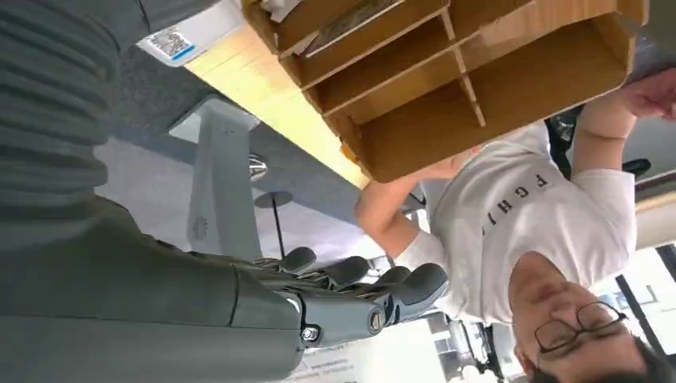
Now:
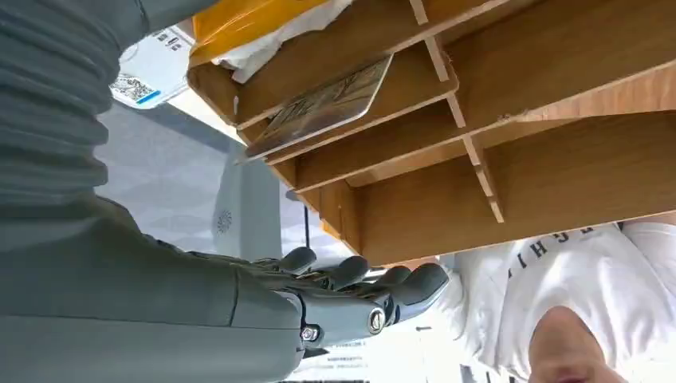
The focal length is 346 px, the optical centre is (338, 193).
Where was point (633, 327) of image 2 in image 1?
[589, 259]
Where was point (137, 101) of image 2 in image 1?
[172, 57]
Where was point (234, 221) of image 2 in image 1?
[211, 227]
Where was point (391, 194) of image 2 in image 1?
[391, 124]
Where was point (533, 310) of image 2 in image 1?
[508, 259]
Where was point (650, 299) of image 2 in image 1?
[599, 233]
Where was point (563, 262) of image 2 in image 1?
[527, 213]
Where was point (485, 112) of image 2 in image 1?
[469, 24]
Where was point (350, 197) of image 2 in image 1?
[357, 132]
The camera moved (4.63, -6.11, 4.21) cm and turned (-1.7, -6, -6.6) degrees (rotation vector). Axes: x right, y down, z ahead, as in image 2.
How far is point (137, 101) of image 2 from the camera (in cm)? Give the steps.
Same point in image 1: (172, 57)
Lens distortion: small
Corrected for the turn = (172, 57) rotated by (1.7, 6, 6.6) degrees = (229, 35)
Parallax in x = 229 - 137 = 92 px
Pixels from centre = 229 - 338 = -109 px
Depth = (focal length * move right - pixels from centre * move ahead) / parallax = (346 * 4.63 - (-109) * 4.21) / 92 = (1601.98 - (-458.89)) / 92 = 2060.87 / 92 = 22.4 cm
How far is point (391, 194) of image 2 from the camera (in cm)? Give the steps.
Same point in image 1: (391, 124)
Lens distortion: small
Corrected for the turn = (391, 124) rotated by (1.7, 6, 6.6) degrees = (438, 120)
Parallax in y = 120 - 194 = -74 px
Pixels from centre = 120 - 193 = -73 px
Depth = (focal length * move down - pixels from centre * move ahead) / parallax = (346 * (-6.11) - (-73) * 4.21) / (-74) = (-2114.06 - (-307.33)) / (-74) = -1806.73 / (-74) = 24.4 cm
